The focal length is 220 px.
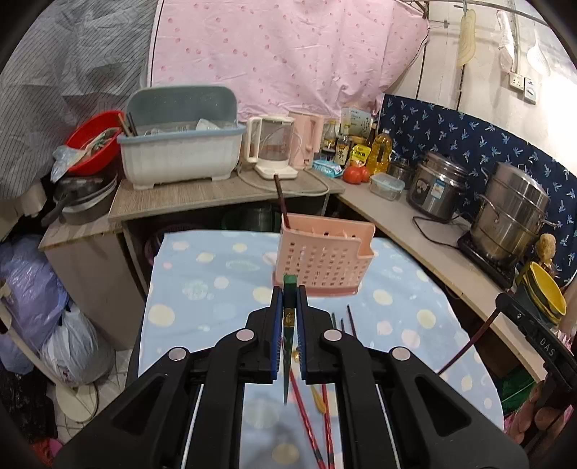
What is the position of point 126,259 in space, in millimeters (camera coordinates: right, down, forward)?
(-538, 84, 586)

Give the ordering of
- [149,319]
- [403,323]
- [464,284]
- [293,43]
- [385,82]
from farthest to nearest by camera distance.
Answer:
[385,82]
[293,43]
[464,284]
[403,323]
[149,319]

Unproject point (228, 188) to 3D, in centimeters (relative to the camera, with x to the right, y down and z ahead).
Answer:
(-18.9, -14.4, 66.5)

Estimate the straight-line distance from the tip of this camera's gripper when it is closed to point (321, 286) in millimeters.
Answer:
317

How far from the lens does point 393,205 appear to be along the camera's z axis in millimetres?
854

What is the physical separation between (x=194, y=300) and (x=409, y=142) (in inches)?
51.94

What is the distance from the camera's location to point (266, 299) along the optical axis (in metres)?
0.413

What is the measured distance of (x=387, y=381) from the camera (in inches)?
2.36

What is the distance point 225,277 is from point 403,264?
0.485 meters

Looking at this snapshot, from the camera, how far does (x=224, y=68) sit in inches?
26.36

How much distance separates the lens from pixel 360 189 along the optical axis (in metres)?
0.927

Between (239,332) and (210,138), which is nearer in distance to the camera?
(239,332)

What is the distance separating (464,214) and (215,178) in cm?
120.3

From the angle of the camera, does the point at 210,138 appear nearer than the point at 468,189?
Yes

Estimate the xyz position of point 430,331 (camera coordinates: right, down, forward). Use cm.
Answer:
(31.1, 21.3, 38.2)

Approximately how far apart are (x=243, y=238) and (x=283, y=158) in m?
0.387

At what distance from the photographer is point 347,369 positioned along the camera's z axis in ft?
0.197

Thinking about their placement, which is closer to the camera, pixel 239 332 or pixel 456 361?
pixel 239 332

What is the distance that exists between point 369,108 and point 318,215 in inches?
33.11

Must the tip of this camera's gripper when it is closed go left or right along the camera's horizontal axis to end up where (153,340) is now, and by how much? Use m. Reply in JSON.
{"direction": "left", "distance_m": 0.217}

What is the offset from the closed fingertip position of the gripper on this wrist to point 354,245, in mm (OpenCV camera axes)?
(116, -16, 250)

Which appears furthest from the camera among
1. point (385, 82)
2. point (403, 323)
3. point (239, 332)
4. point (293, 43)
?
point (385, 82)

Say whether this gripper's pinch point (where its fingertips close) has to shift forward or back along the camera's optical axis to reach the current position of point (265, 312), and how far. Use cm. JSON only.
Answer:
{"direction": "back", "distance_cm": 3.3}

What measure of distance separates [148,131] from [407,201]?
3.643 feet

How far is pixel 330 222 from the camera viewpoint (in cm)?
42.2

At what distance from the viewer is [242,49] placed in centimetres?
64.5

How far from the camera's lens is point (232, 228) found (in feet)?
2.985
